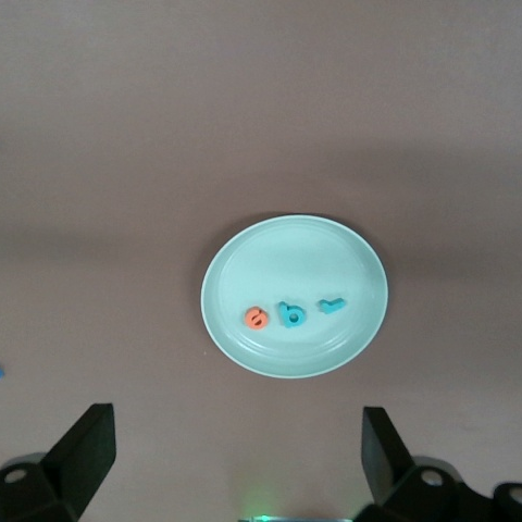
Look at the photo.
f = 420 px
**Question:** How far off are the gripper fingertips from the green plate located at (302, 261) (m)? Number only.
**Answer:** 0.297

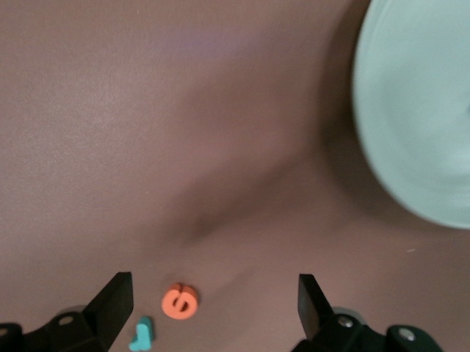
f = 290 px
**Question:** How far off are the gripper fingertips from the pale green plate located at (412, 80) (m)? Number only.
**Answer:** 0.173

